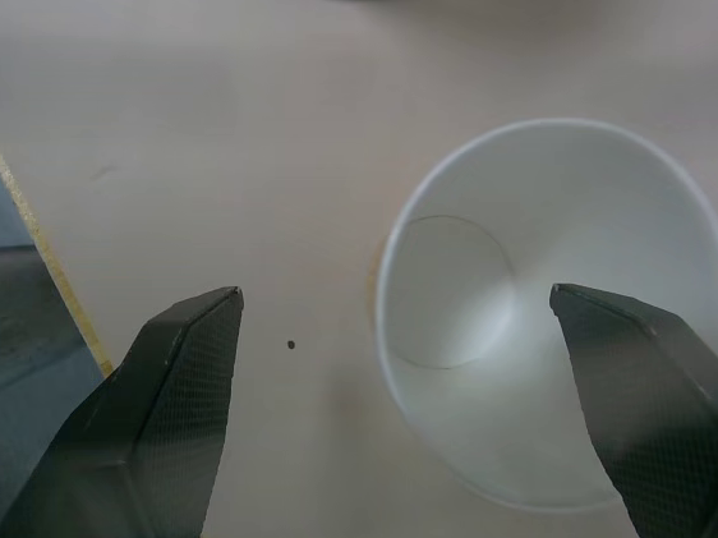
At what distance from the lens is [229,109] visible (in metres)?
0.167

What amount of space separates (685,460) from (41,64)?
0.636 feet

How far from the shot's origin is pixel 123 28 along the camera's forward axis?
16.1 centimetres

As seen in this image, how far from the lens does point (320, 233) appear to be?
0.173 m

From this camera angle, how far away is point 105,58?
6.30 inches

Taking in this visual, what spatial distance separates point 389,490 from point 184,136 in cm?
13.8

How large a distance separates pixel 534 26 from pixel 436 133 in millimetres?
56

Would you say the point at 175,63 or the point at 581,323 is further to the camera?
the point at 175,63

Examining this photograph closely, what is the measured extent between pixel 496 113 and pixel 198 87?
0.341 feet

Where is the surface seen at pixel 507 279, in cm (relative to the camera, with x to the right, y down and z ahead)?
(5.3, 0.4, 18.1)

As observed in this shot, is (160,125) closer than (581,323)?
No

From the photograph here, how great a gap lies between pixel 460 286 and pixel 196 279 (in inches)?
3.58

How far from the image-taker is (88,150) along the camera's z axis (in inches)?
6.33

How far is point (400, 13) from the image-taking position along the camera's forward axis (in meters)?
0.174

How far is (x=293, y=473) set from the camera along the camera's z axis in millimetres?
170

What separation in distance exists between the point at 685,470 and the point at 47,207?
0.177m

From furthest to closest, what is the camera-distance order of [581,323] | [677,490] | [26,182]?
[26,182], [581,323], [677,490]

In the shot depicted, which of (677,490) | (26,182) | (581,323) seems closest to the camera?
(677,490)

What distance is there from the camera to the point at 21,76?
0.513 feet

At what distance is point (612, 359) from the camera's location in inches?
3.24

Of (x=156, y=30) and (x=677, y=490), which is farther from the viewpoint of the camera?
(x=156, y=30)

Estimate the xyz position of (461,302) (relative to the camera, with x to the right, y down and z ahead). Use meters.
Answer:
(0.036, 0.012, 0.180)

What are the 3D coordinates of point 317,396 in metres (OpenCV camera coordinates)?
(-0.014, 0.043, 0.171)
